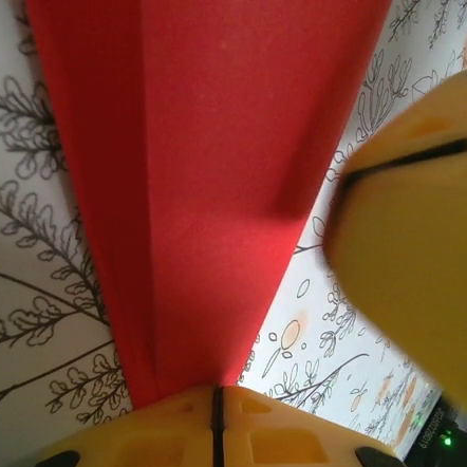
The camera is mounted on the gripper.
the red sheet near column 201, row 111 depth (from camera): 6 cm
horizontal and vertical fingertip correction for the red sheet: left 0 cm, up 6 cm
